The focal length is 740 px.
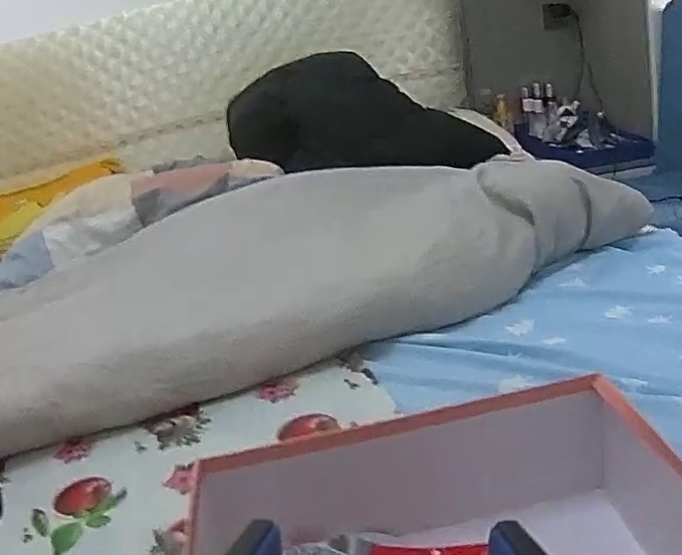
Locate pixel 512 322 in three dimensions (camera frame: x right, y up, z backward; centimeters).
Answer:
(22.1, -5.6, -93.8)

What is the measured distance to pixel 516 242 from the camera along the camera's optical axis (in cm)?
102.4

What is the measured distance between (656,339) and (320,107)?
2.702ft

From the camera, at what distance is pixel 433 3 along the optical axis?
2.175 meters

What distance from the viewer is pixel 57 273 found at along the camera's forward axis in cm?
117.0

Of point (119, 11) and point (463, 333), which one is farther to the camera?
point (119, 11)

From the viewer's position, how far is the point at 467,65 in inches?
88.99

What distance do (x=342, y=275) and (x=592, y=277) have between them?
1.223ft

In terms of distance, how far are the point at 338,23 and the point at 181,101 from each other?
1.692 ft

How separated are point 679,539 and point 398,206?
0.715 metres

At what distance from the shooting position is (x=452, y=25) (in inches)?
86.94

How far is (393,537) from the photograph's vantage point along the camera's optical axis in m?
0.601

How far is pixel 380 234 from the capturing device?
40.08 inches

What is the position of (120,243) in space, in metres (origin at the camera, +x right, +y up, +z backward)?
(-0.362, 0.061, -1.182)

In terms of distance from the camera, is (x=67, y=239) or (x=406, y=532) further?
(x=67, y=239)

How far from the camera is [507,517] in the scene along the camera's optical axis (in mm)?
599

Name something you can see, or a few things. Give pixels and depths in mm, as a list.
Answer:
- pink open box (666,457): 463 mm

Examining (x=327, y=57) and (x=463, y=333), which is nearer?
(x=463, y=333)
